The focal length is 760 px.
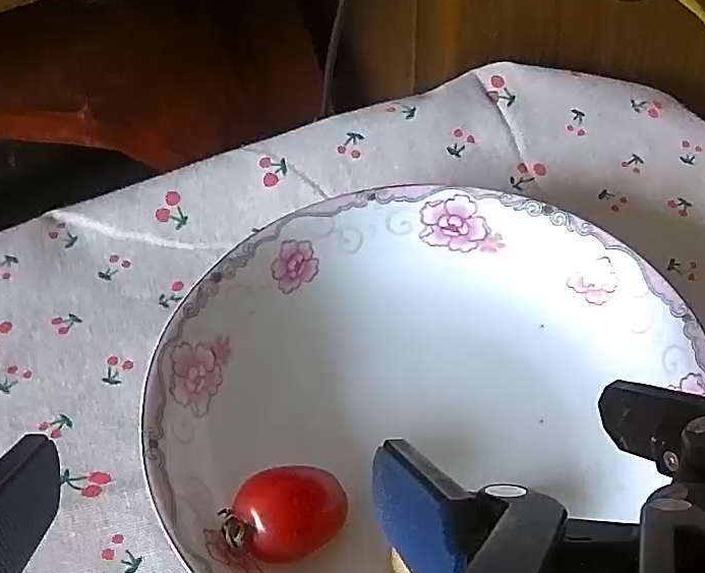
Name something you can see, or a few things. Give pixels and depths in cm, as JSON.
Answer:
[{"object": "red cherry tomato", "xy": [288, 512], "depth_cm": 19.5}, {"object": "white flowered plate", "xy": [437, 355], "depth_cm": 26.1}]

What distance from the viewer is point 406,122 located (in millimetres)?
321

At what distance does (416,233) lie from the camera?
0.279 meters

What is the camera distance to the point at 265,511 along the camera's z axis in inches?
7.64

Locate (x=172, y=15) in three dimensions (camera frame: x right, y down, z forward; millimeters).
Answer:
(-96, -150, 393)

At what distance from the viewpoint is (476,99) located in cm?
32.8

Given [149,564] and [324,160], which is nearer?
[149,564]

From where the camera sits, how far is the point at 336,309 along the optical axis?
269 mm

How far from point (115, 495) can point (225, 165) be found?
149 millimetres

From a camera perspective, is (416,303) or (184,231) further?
(184,231)

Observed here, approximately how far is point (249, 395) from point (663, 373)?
0.448ft

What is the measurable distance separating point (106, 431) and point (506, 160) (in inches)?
7.83

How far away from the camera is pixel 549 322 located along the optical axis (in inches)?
10.45

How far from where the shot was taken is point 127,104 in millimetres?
338

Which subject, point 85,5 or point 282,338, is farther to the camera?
point 85,5

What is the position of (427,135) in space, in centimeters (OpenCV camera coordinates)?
(3.3, -6.4, 32.0)

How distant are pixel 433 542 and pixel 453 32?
10.77 inches

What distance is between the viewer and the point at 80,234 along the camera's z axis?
0.307 m
